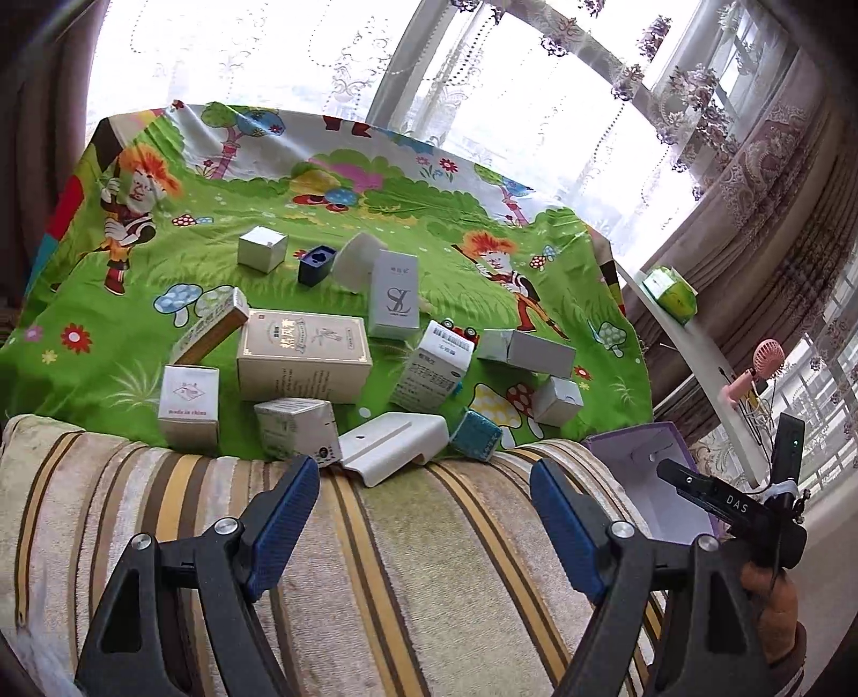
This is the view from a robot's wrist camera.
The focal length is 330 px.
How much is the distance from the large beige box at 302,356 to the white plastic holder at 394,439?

83 mm or so.

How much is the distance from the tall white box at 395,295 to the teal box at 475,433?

156 mm or so.

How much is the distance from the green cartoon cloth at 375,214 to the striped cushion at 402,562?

530 mm or so.

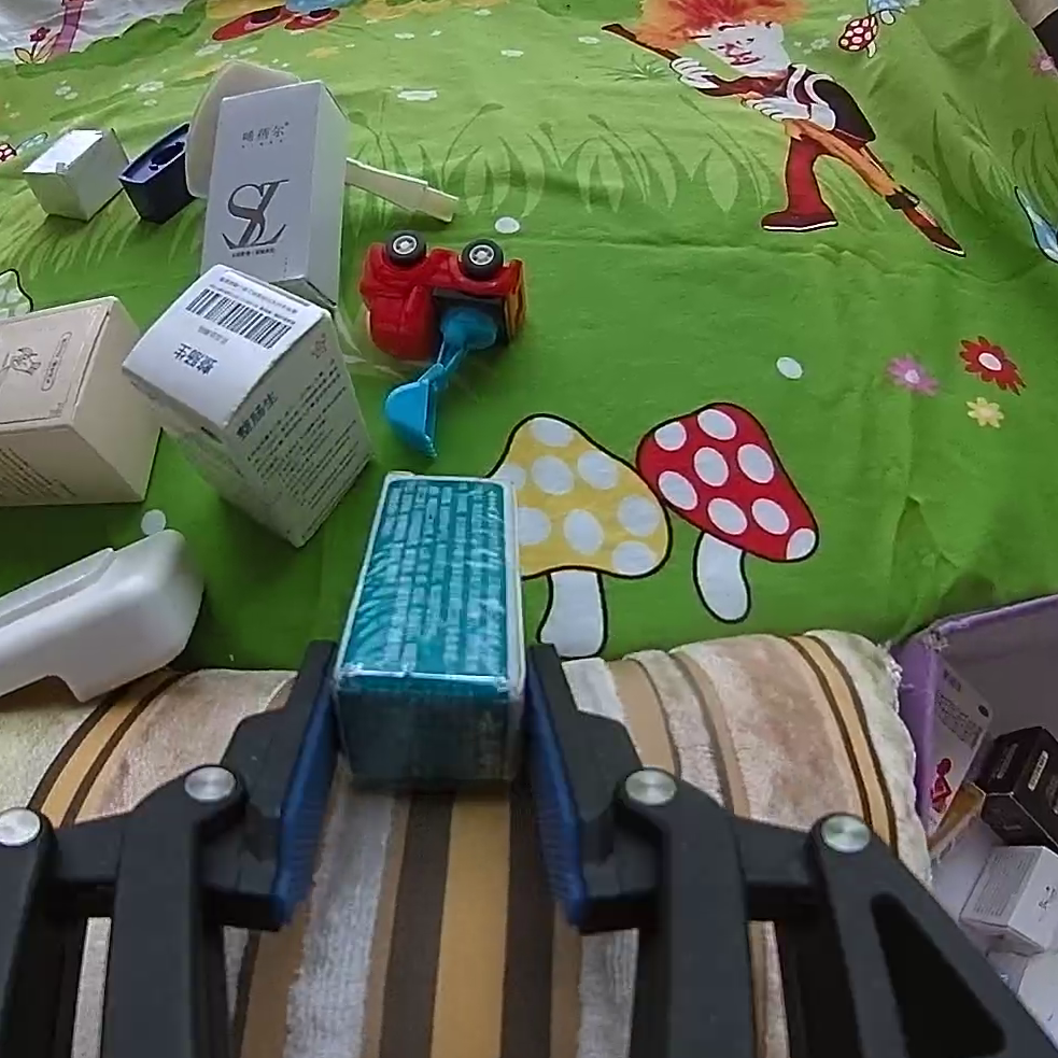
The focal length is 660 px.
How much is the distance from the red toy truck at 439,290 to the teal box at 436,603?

120 mm or so.

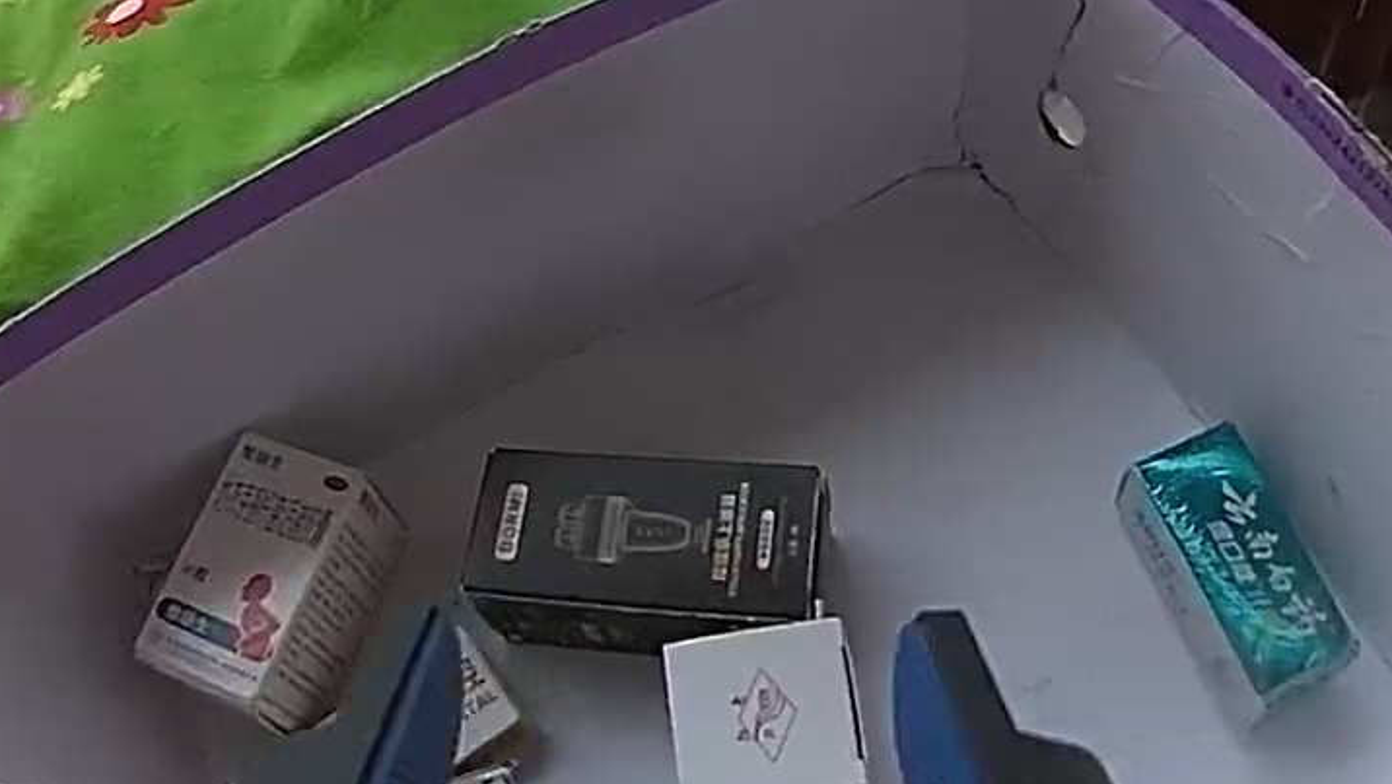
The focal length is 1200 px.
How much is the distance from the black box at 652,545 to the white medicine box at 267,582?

96 mm or so.

